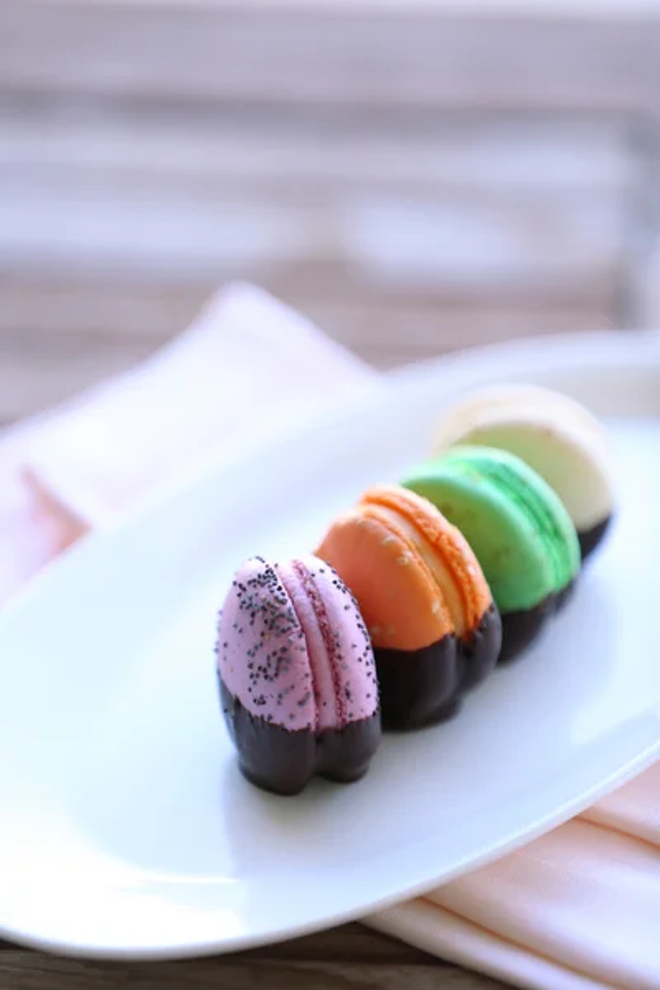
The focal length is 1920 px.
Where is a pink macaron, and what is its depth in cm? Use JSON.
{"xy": [296, 675], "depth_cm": 34.6}
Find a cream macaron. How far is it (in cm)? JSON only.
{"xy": [543, 447], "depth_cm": 40.9}
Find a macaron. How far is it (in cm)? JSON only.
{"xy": [416, 603], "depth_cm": 36.1}
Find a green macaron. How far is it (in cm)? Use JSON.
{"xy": [507, 532], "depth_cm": 38.1}
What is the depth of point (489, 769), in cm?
36.6
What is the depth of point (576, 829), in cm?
34.9
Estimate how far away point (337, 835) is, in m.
0.352
